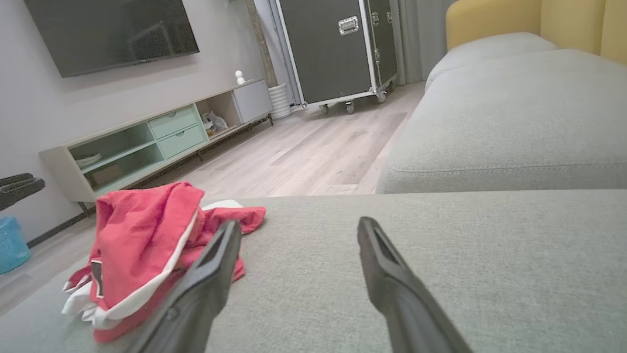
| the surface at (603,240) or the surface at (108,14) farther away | the surface at (108,14) |
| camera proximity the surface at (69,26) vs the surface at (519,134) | the surface at (519,134) |
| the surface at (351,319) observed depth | 20.3 centimetres |
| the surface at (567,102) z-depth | 56.5 centimetres |
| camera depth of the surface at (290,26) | 259.4 centimetres |
